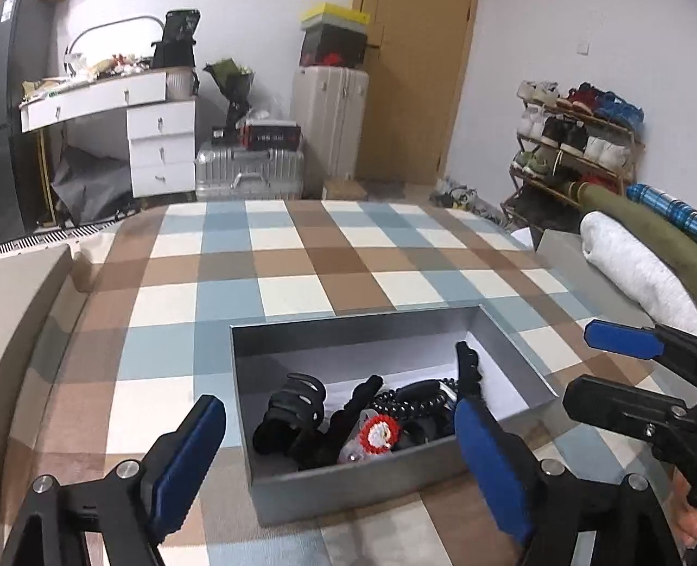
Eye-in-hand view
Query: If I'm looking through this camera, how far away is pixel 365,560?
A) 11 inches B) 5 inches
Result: B
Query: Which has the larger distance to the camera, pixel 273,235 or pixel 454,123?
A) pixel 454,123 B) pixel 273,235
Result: A
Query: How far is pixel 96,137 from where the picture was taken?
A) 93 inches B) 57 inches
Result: B
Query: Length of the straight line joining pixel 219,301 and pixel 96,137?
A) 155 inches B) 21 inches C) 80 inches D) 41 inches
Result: C
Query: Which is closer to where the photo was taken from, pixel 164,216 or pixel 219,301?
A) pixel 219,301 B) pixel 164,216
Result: A
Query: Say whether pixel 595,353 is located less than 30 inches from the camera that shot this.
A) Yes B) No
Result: A
